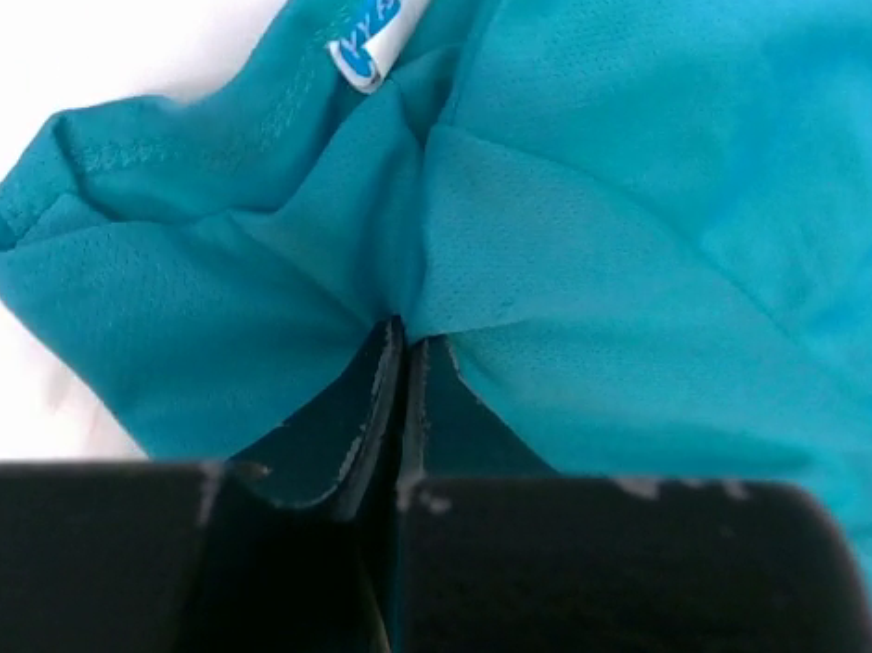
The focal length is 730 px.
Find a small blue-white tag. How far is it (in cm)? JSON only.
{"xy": [371, 23], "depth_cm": 14.3}
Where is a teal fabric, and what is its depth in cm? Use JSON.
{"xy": [427, 269], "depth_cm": 14.2}
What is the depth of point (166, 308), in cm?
13.5
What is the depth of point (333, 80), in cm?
14.2
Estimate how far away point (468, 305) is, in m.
0.144
